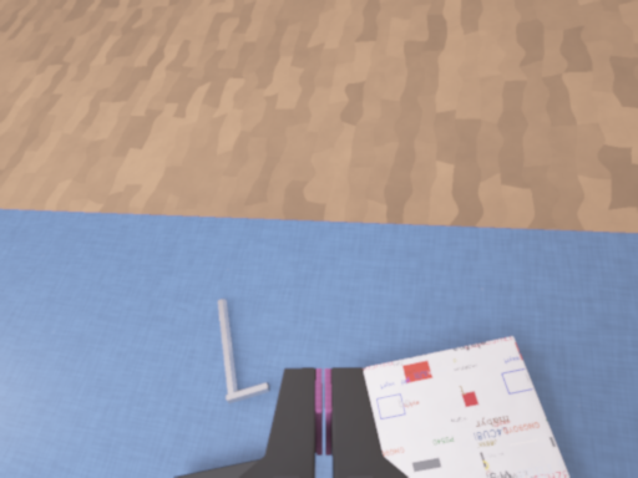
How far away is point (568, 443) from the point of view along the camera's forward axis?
27.2 centimetres

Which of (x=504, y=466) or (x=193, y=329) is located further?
(x=193, y=329)

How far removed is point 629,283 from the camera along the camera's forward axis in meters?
0.31

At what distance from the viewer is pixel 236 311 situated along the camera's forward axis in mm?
372

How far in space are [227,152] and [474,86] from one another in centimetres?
76.0

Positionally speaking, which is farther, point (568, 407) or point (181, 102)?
point (181, 102)

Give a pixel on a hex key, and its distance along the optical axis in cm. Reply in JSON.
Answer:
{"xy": [229, 362], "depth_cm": 34.3}

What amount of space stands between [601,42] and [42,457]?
5.017 feet

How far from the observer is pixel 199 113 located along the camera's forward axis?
1463 mm

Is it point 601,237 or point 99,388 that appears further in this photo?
point 99,388

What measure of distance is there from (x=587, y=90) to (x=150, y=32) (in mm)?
1626

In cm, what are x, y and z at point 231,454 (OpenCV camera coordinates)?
(-6.4, 15.8, 31.5)

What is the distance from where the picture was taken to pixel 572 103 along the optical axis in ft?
3.73

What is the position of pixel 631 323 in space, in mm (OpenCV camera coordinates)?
(216, 58, 298)

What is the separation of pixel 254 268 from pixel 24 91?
1.93m

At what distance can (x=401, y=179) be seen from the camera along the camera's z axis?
114.2 centimetres

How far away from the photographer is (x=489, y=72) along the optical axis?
1258mm

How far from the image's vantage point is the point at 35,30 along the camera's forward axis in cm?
203.5
